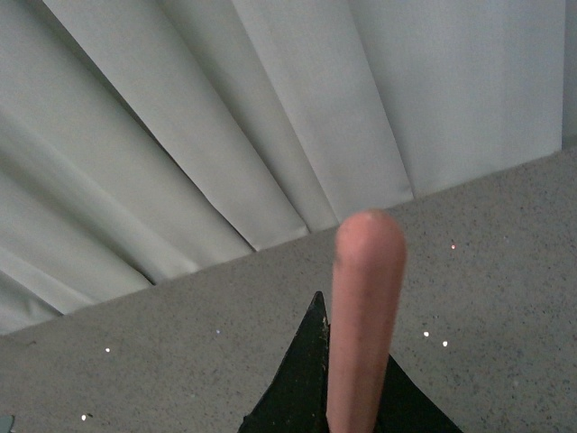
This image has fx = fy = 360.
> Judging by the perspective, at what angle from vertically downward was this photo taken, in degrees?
approximately 49°
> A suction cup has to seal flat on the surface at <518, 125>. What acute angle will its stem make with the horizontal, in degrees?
approximately 1°
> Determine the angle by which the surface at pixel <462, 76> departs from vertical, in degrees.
approximately 0°
